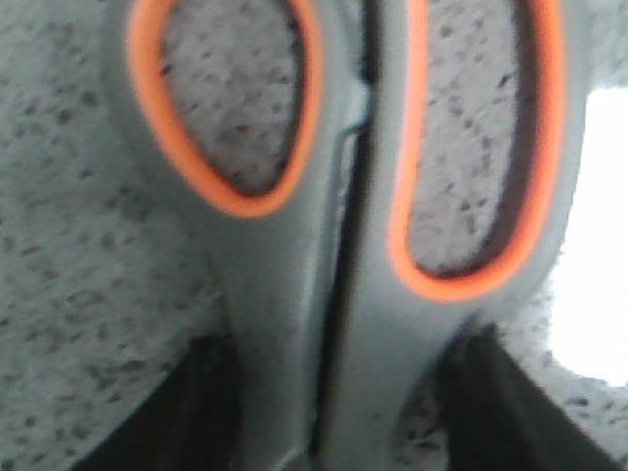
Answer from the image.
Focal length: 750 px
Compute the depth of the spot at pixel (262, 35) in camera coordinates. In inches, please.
4.9

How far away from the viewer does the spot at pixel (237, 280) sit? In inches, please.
4.6

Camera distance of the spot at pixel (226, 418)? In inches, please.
4.1

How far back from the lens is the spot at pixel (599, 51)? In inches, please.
4.7

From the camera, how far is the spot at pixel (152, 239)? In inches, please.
5.0

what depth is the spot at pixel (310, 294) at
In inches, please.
4.6

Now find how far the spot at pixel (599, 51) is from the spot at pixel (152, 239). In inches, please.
3.1

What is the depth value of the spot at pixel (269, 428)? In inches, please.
4.7

